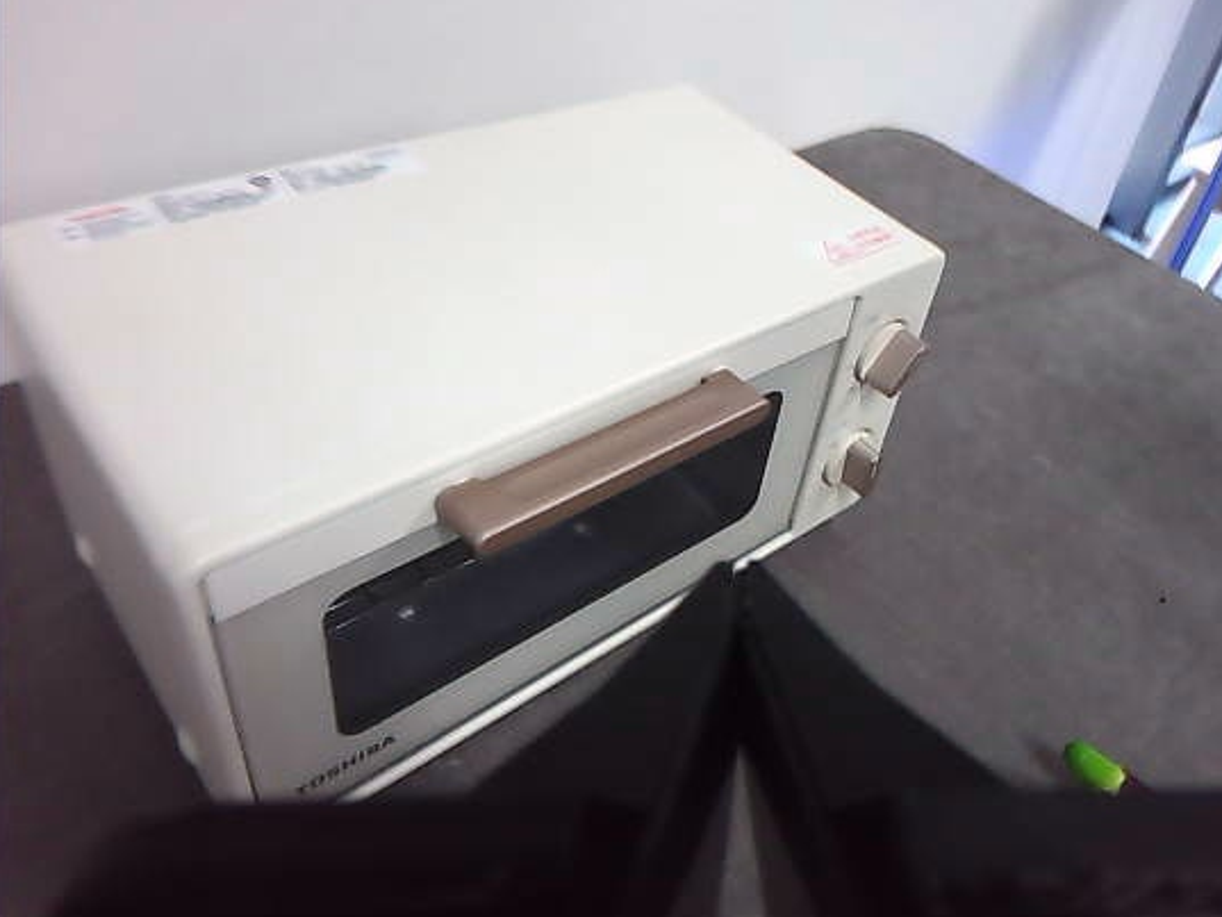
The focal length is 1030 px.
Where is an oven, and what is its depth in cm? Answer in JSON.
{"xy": [467, 331], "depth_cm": 40.2}
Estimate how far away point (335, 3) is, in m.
0.630
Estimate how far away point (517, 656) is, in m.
0.465
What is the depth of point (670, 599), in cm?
53.5
